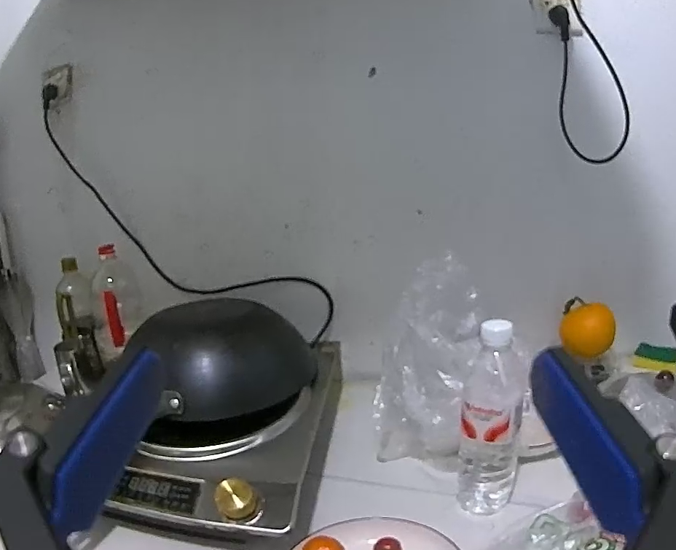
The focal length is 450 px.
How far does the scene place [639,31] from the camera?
1.904 feet

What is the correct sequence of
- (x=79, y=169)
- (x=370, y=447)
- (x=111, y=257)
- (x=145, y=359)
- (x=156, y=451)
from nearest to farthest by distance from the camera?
(x=145, y=359) < (x=156, y=451) < (x=370, y=447) < (x=111, y=257) < (x=79, y=169)

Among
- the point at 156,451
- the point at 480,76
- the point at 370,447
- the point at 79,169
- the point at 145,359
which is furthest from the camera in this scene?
the point at 79,169

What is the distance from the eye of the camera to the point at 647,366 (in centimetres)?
65.2

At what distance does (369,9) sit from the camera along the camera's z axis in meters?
0.66

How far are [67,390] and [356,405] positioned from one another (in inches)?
20.67

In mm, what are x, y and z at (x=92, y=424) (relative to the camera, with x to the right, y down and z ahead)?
(-53, 34, 83)

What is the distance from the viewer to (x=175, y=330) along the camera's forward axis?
0.58 m

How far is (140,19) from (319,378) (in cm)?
75.1

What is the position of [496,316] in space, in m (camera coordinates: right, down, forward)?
(0.278, 0.077, 0.753)

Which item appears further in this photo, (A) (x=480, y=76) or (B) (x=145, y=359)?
(A) (x=480, y=76)

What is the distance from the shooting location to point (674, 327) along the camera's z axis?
5.15 inches

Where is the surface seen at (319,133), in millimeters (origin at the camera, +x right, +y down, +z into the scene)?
(-32, -237, 723)

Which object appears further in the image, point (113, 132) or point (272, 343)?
point (113, 132)

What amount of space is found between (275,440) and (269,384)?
0.281 ft

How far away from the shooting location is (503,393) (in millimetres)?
406

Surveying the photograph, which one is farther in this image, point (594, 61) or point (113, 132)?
point (113, 132)

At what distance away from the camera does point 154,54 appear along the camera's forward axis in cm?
73.0

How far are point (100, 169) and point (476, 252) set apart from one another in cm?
74.6

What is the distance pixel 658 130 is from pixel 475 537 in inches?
28.34

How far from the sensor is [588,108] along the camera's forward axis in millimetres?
639

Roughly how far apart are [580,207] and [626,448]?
2.382ft

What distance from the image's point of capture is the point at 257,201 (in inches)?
30.26
